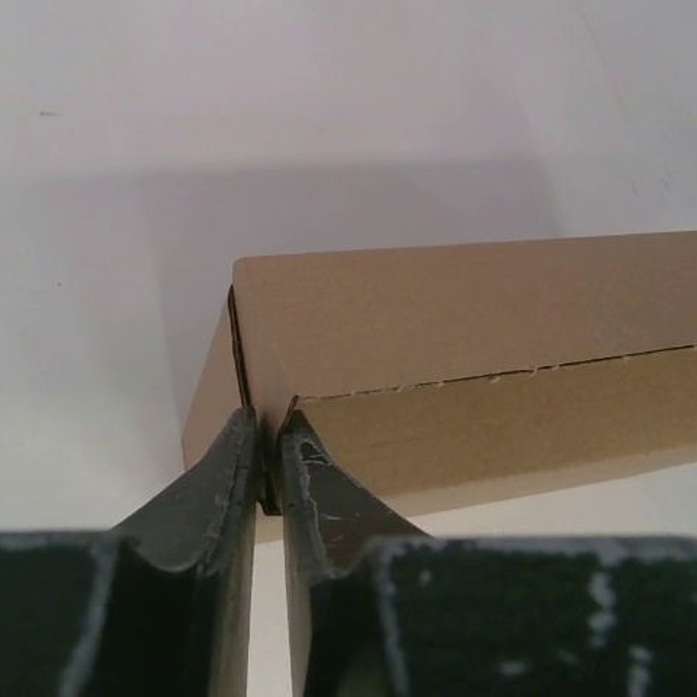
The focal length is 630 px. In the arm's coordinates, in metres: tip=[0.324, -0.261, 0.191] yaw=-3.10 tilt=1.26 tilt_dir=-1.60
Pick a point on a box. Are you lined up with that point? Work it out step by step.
Box: at (350, 341)
Going straight down, the gripper lands at: (268, 424)
Gap right in the image ≈ 0.016 m
Gap up in the image ≈ 0.016 m
Image right, in the arm's axes = (cos(yaw), sin(yaw)) = (cos(-3.10), sin(-3.10)) = (-0.999, -0.042)
Image up, in the arm's axes = (-sin(yaw), cos(yaw)) = (0.042, -0.999)
Move = gap right × image right + gap up × image up = 0.016 × (-0.999, -0.042) + 0.016 × (0.042, -0.999) = (-0.015, -0.017) m
Target = tip + move = (0.324, -0.261) + (-0.015, -0.017) = (0.309, -0.278) m
Distance to move = √((-0.015)² + (-0.017)²) = 0.023 m
Lined up (within 0.02 m)? 0.023 ≥ 0.02, so no
